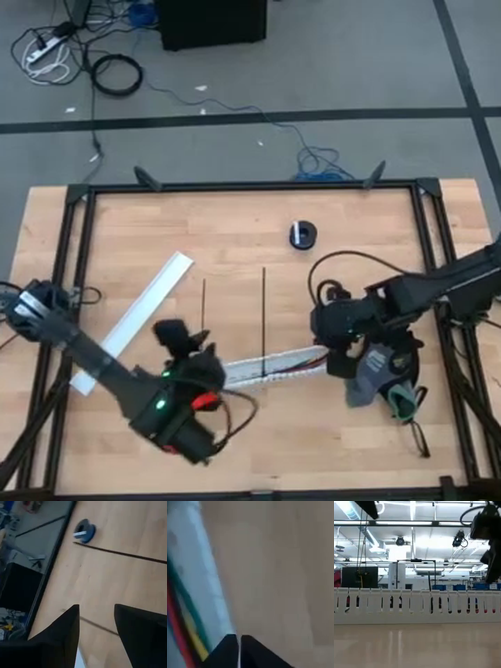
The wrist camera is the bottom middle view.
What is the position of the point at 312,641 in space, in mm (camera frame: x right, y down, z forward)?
(41, 39, 180)

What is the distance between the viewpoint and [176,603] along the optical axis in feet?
0.59

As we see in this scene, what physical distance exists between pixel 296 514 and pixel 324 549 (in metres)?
0.04

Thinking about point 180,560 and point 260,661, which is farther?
point 180,560

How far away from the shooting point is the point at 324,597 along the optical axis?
7.40 inches

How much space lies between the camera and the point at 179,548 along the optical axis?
0.19 meters

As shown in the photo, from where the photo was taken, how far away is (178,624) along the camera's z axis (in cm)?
17.5

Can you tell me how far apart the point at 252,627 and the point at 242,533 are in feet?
0.23

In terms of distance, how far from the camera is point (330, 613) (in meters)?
0.18

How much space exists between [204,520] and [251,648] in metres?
0.14

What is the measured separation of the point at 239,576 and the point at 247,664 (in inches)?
4.42

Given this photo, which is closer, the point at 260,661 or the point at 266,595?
the point at 260,661

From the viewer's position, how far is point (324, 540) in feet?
0.65

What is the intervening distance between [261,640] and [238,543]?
7.4cm

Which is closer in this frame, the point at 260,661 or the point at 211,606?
the point at 260,661

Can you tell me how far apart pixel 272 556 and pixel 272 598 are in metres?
0.03

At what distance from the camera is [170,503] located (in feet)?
0.66

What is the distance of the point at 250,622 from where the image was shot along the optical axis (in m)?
0.18

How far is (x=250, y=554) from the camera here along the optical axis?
19.6 cm

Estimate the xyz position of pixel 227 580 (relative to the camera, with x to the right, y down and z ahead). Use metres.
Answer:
(-0.017, -0.002, 0.191)

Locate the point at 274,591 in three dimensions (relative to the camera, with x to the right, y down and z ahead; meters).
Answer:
(0.016, 0.005, 0.189)
